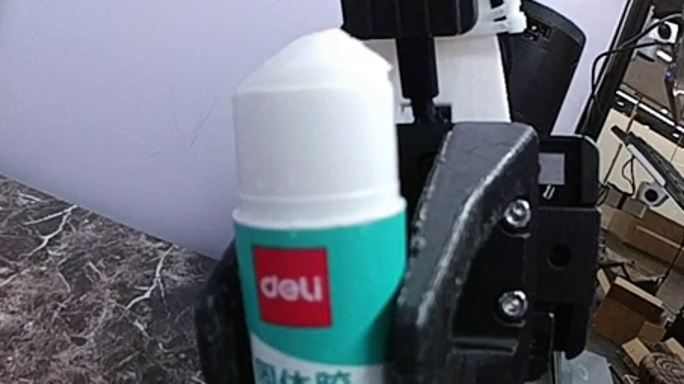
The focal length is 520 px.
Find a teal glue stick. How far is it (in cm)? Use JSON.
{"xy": [320, 221], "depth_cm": 5.8}
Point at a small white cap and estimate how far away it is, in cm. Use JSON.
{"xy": [314, 111], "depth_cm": 5.7}
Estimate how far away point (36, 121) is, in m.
0.735
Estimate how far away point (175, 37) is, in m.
0.702
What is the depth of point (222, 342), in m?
0.067
